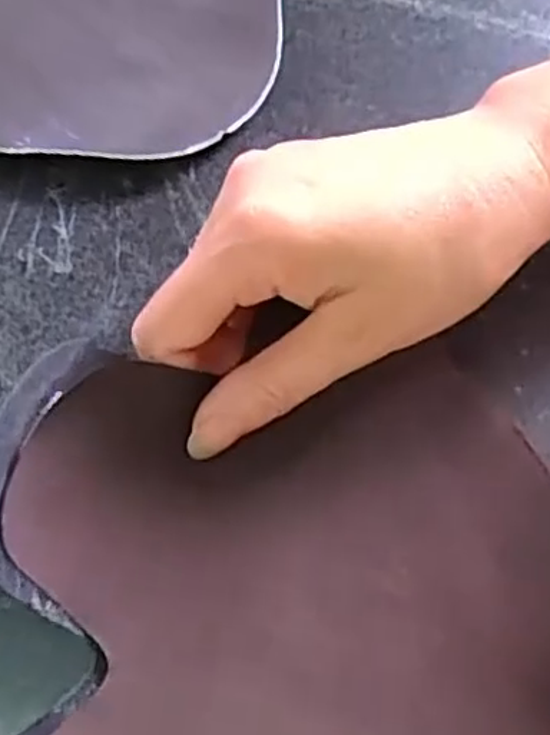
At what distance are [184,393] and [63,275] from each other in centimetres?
8.2

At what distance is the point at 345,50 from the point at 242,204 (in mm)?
154

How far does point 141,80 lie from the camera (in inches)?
12.91

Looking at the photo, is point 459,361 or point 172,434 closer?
point 172,434

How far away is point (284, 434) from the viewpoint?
0.866ft

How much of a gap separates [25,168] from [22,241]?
1.23 inches

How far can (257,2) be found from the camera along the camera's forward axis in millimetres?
343

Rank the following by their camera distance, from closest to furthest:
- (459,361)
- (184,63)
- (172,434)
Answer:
(172,434) < (459,361) < (184,63)

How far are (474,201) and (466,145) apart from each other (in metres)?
0.024

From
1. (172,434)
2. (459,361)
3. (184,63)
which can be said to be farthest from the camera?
(184,63)

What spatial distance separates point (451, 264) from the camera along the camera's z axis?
0.774ft

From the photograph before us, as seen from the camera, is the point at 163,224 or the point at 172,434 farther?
the point at 163,224

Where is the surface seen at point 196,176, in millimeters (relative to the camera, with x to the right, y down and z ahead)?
(-30, -72, 323)

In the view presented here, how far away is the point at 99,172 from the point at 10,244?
44 millimetres

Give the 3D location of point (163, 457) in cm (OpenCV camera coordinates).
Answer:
(-3.3, 2.6, 24.9)

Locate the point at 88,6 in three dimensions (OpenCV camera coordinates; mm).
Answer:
(-76, -147, 343)

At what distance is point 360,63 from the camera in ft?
1.156

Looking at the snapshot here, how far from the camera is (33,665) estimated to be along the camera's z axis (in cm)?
24.4

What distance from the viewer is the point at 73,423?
23.9cm

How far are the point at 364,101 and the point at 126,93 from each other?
0.310 ft

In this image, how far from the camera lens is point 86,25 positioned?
0.340 m

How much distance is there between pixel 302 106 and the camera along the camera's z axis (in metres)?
0.341
